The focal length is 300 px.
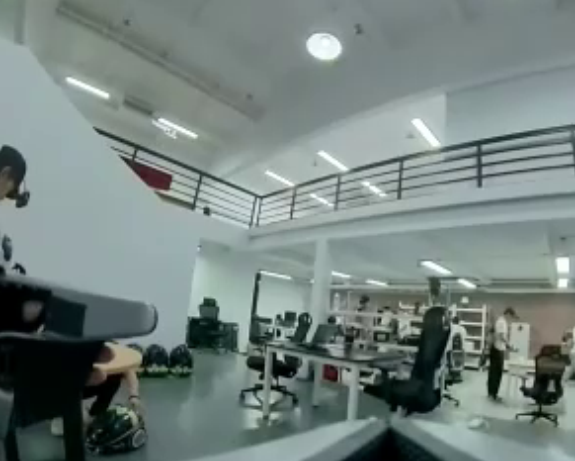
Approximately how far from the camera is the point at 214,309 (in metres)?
6.93

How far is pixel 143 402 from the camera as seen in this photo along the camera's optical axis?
2808 mm

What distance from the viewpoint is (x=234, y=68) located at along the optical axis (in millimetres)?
6815

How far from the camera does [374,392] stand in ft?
6.97

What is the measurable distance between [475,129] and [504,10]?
6.857ft

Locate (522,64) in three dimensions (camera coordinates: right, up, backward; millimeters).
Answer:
(3152, 2611, -3217)

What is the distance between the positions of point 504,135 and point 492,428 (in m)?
3.80

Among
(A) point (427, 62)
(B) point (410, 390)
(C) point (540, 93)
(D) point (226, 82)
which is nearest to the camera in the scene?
(B) point (410, 390)

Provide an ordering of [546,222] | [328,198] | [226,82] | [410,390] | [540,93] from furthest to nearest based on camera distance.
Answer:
[226,82] → [328,198] → [540,93] → [546,222] → [410,390]

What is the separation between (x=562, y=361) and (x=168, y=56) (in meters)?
9.49

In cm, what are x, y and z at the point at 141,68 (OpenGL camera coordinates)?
(-378.0, 398.0, -728.4)

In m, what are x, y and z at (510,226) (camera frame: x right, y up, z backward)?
(2.677, 0.127, -2.962)

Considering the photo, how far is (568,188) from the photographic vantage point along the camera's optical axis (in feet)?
7.53

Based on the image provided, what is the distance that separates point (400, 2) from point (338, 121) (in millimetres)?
2456

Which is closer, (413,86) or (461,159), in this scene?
(461,159)

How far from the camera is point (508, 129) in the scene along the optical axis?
10.976ft

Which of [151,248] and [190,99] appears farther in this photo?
[190,99]

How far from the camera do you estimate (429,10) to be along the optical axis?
4.13m

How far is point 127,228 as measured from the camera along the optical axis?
12.978ft

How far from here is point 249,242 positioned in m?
7.20

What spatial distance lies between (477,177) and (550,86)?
71.32 inches

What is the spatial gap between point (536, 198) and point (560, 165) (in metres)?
0.67

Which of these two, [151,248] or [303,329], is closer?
[303,329]
